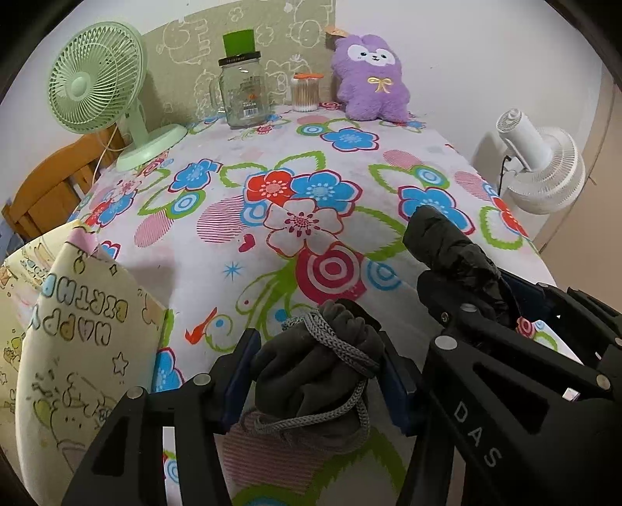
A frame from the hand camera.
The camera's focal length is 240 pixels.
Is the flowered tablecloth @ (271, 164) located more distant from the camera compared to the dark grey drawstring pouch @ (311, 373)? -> yes
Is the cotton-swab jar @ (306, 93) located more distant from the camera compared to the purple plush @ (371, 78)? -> yes
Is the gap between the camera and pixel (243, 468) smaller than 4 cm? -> no
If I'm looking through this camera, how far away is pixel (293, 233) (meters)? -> 0.19 m
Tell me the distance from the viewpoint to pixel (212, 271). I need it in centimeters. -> 18 cm
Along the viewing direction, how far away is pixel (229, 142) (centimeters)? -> 32 cm
